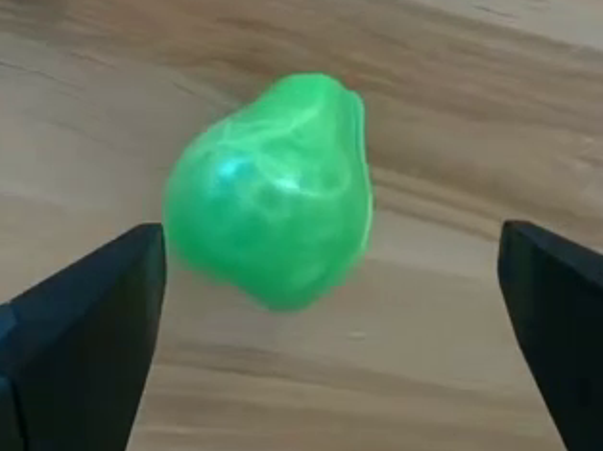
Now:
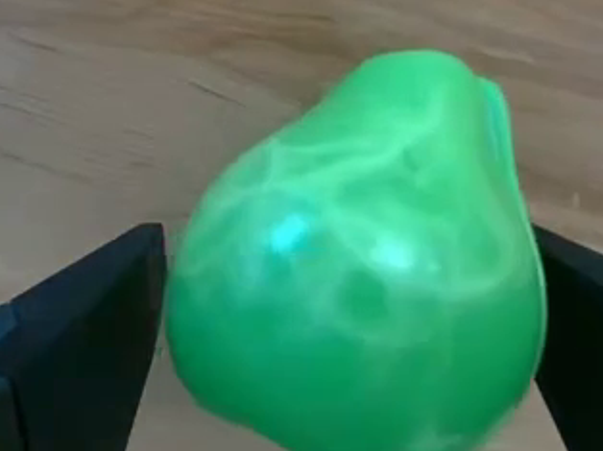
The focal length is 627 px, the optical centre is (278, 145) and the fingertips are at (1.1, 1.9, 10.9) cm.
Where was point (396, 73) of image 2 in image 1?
[296, 86]
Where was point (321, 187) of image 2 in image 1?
[250, 144]
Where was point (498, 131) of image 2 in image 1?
[356, 122]
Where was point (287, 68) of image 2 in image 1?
[234, 79]
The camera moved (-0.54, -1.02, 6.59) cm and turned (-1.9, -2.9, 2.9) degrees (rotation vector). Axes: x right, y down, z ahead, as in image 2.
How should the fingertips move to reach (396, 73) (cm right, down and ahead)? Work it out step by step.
Match in image 1: (296, 86)
Lens distortion: small
With the camera's turn undone = (296, 86) rotated by (1.9, 2.9, -2.9) degrees = (324, 63)
Parallax in x = 324 − 396 = -72 px
Pixels from centre = 324 − 278 = 46 px
Depth = (focal length × move right − pixels from centre × move ahead) ÷ parallax = (627 × (-0.54) − 46 × 6.59) ÷ (-72) = (-338.58 − 303.14) ÷ (-72) = -641.72 ÷ (-72) = 8.9 cm
Right of the camera = (x − centre x) × depth ÷ focal length = (396 − 278) × 8.9 ÷ 627 = 1.7 cm
Down from the camera = (y − centre y) × depth ÷ focal length = (73 − 145) × 8.9 ÷ 627 = -1.0 cm
From the fingertips = (right, down, depth) − fingertips = (1.7, -1.0, 8.9) − (1.1, 1.9, 10.9) = (0.6, -2.9, -2.0) cm
Between the fingers? no
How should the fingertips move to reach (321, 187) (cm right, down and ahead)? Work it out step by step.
Match in image 1: (250, 144)
Lens distortion: small
With the camera's turn undone = (250, 144) rotated by (1.9, 2.9, -2.9) degrees = (281, 124)
Parallax in y = 124 − 187 = -63 px
Pixels from centre = 124 − 145 = -21 px
Depth = (focal length × move down − pixels from centre × move ahead) ÷ parallax = (627 × (-1.02) − (-21) × 6.59) ÷ (-63) = (-639.54 − (-138.39)) ÷ (-63) = -501.15 ÷ (-63) = 8.0 cm
Right of the camera = (x − centre x) × depth ÷ focal length = (321 − 278) × 8.0 ÷ 627 = 0.5 cm
Down from the camera = (y − centre y) × depth ÷ focal length = (187 − 145) × 8.0 ÷ 627 = 0.5 cm
From the fingertips = (right, down, depth) − fingertips = (0.5, 0.5, 8.0) − (1.1, 1.9, 10.9) = (-0.6, -1.4, -2.9) cm
Between the fingers? no
